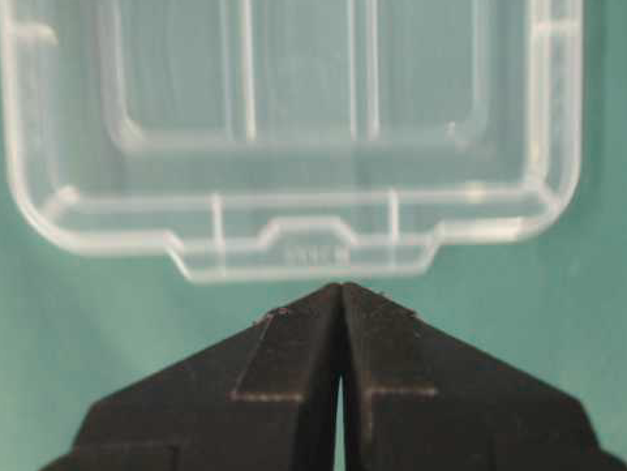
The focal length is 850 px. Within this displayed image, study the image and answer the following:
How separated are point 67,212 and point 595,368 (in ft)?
0.672

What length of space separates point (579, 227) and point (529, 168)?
30 mm

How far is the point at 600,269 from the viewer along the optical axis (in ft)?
1.043

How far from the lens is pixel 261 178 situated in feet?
1.002

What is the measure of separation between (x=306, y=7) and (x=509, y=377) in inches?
9.04

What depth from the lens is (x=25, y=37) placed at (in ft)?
0.983

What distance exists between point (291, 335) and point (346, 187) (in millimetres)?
200

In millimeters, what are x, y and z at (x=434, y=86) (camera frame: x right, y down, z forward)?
(44, -54, 306)

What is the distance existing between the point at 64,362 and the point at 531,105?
0.636ft

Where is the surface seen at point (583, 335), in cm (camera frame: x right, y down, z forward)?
(10.3, 3.8, 31.9)

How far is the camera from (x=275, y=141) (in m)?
0.305

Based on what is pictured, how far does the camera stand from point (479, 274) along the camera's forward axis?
31.4 cm

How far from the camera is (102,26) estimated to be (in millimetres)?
299

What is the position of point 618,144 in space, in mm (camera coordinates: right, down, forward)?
(114, -34, 313)

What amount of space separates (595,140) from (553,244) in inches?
1.64

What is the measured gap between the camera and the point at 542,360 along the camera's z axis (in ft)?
1.045

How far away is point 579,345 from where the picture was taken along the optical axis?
12.58 inches

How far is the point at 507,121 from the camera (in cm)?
30.8
